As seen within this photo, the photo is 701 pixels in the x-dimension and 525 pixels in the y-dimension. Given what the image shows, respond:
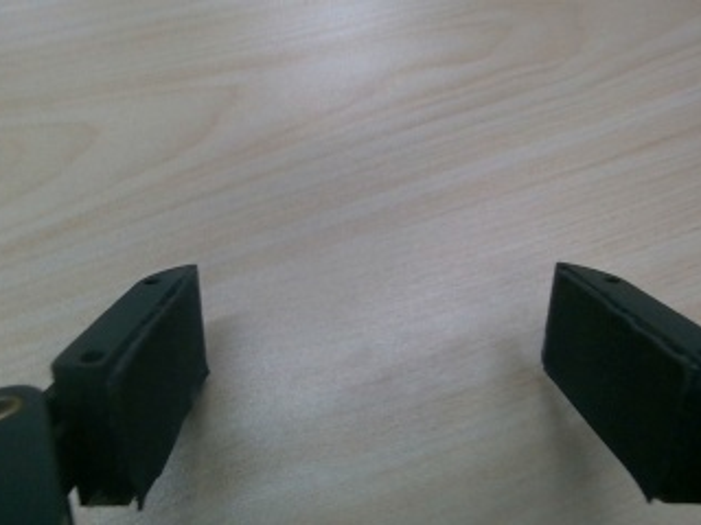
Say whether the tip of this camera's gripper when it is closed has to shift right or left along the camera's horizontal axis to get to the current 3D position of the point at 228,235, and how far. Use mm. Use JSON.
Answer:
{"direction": "left", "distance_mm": 36}

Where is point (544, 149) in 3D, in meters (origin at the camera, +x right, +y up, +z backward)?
(0.056, 0.033, -0.141)

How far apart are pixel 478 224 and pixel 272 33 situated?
0.310ft

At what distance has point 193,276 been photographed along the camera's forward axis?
0.285ft

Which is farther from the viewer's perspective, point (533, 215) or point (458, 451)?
point (533, 215)

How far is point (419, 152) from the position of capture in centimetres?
13.8

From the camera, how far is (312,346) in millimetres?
111

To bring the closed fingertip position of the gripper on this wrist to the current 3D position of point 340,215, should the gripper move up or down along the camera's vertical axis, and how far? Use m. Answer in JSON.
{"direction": "up", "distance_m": 0.020}

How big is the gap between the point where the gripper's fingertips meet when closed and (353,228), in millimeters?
20

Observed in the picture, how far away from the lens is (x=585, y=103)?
0.150 m

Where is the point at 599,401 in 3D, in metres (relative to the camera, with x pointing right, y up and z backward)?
(0.041, -0.023, -0.080)

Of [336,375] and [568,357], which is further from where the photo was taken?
[336,375]

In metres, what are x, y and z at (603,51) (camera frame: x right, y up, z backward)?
(0.084, 0.071, -0.162)

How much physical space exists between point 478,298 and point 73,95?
5.23 inches

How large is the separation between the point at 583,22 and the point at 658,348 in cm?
14.4

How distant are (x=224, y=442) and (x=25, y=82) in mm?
128

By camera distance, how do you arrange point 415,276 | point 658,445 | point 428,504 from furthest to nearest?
point 415,276
point 428,504
point 658,445

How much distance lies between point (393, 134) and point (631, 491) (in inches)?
4.13

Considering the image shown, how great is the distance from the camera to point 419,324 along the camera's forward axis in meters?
0.114

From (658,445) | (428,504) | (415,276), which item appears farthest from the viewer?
(415,276)

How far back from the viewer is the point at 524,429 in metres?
0.105

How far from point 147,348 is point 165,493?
0.044 m

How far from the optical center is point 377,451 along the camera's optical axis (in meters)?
0.102

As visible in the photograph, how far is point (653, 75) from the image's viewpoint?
0.157 m

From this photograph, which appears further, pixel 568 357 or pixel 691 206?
pixel 691 206

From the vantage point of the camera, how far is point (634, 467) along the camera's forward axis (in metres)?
0.073

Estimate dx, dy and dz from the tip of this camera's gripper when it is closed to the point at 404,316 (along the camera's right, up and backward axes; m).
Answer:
(0.008, -0.005, -0.001)
